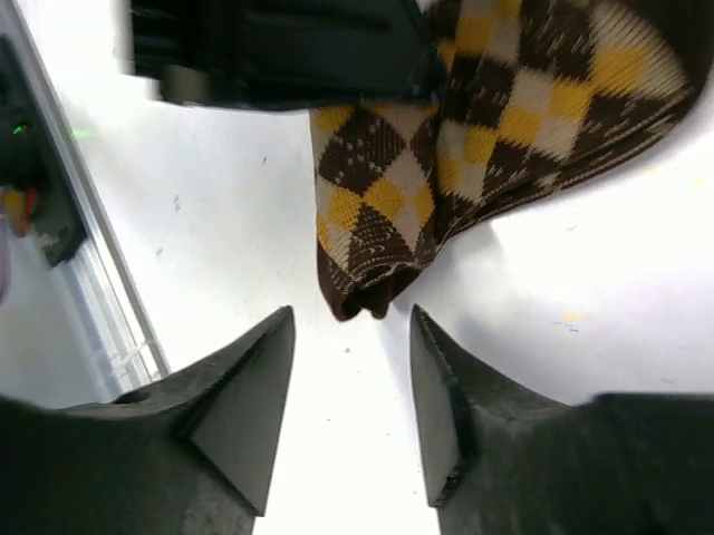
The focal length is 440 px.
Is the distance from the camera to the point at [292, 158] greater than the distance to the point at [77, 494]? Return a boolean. True
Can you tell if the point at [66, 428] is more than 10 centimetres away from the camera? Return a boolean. False
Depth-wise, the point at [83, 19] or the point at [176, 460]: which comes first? The point at [176, 460]
